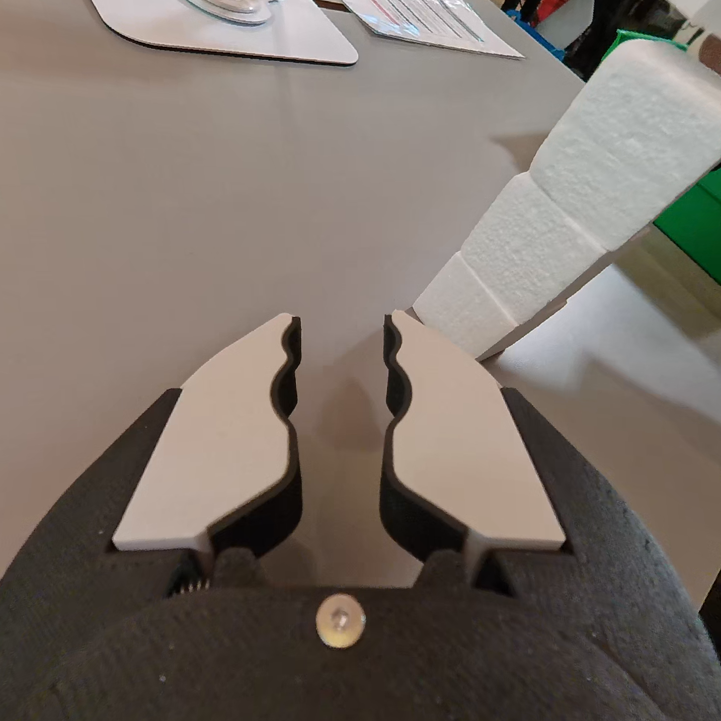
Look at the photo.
Depth to the spot at 377,92, please. Measure in cm. -> 37.1
Give me the difference in range between the spot at 648,373 and the spot at 454,311, the first being farther. Measure in cm. -> 8.0
At what distance from the camera does the spot at 715,699 appear in cm? -> 5.0
Need to know how much deeper the spot at 102,358 is than the spot at 279,462. Measure in cm. -> 8.7
Checking: how far is the spot at 603,453 from my camera right now in cm? -> 24.2
